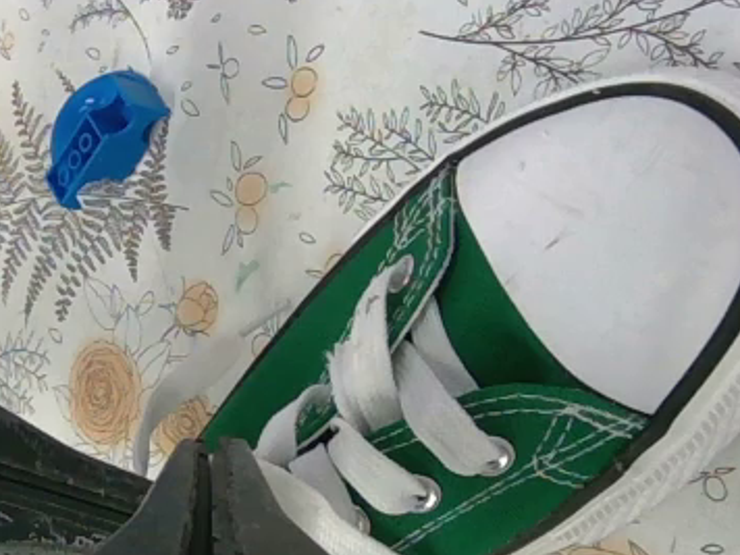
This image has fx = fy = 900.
Check if pixel x=240, y=541 is closer to camera than pixel x=327, y=44. Answer in JSON.
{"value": true}

Which sits further from the lens, pixel x=624, y=63 or pixel x=254, y=310? Answer in JSON.
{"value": "pixel x=254, y=310"}

What's the depth to pixel x=15, y=154, in centimeters? No need to be exact. Answer in JSON.
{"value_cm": 36}

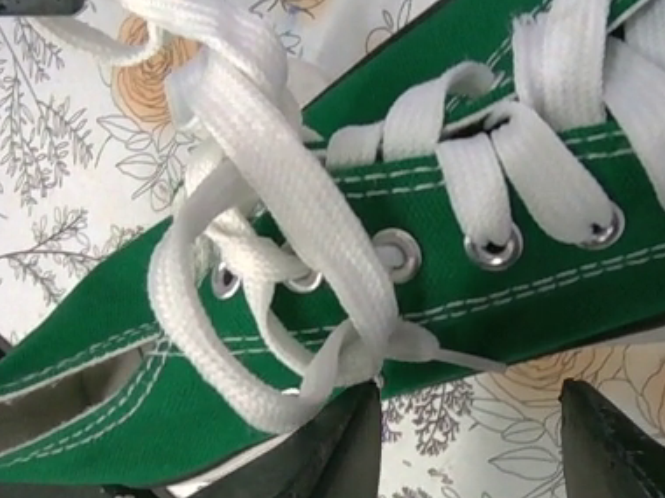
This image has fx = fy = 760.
Check if pixel x=518, y=168 is closer to camera than pixel x=70, y=341. Answer in JSON.
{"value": true}

Which sits further from the lens, pixel x=11, y=88 or pixel x=74, y=446? Answer in JSON.
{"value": "pixel x=11, y=88"}

What's the depth to pixel x=426, y=266, in centimeters? No need to be exact. Answer in JSON.
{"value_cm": 13}

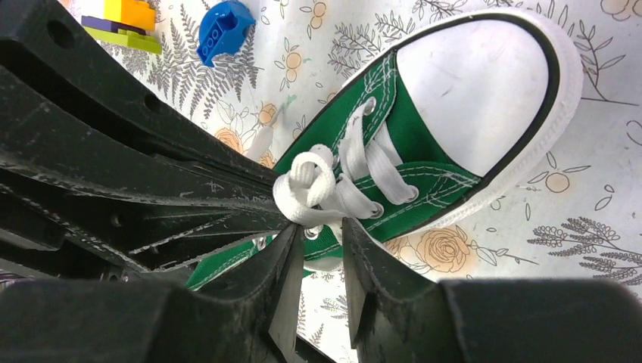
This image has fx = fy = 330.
Check if pixel x=501, y=171 is closer to camera than pixel x=97, y=30. Answer in JSON.
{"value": true}

Which sits further from the lens, pixel x=270, y=89 or pixel x=514, y=203? Answer in JSON.
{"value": "pixel x=270, y=89"}

What's the depth to pixel x=599, y=254, in centimeters? No need to be exact. Answer in JSON.
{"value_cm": 15}

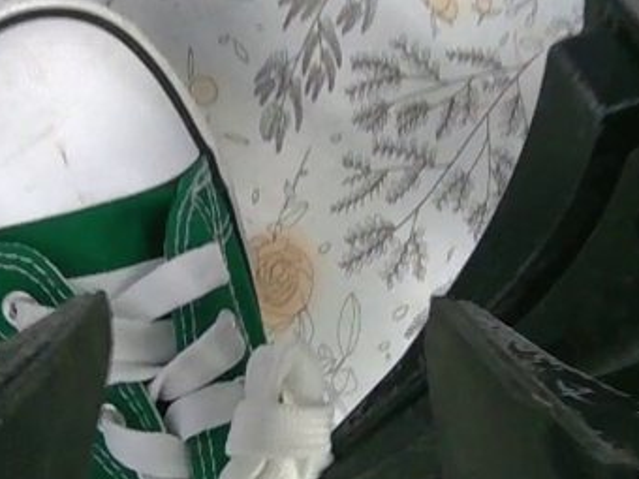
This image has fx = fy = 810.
Check if pixel x=233, y=280 is closer to camera than pixel x=373, y=179. Answer in JSON.
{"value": true}

Which sits further from the lens, pixel x=602, y=273 or pixel x=59, y=4? Answer in JSON.
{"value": "pixel x=59, y=4"}

What's the depth to pixel x=207, y=288, in centimeters? No need to be exact. Answer in JSON.
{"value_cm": 19}

